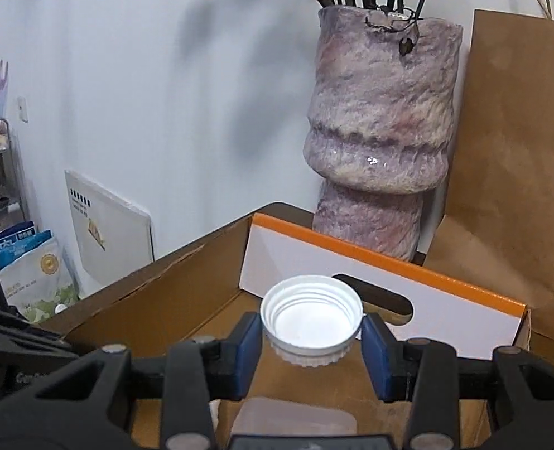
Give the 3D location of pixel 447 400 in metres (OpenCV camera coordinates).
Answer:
(0.031, 0.033, 0.067)

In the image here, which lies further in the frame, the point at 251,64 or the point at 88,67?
the point at 88,67

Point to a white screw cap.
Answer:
(311, 319)

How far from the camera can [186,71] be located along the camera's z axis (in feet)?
2.028

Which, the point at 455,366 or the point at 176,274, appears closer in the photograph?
the point at 455,366

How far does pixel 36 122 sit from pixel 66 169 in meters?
0.259

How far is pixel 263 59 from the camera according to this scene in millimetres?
516

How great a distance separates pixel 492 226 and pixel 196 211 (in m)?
0.507

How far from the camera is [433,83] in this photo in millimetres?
294

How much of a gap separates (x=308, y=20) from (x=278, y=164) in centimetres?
19.6

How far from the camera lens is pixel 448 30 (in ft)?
0.915

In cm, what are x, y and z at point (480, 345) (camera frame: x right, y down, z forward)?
(14.0, 8.4, 25.5)

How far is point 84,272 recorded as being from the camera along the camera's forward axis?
1.218 meters

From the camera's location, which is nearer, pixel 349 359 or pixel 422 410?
pixel 422 410

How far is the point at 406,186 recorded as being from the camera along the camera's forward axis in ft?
1.061

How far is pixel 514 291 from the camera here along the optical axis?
1.053ft

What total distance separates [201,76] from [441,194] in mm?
399

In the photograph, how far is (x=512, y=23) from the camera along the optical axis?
278mm
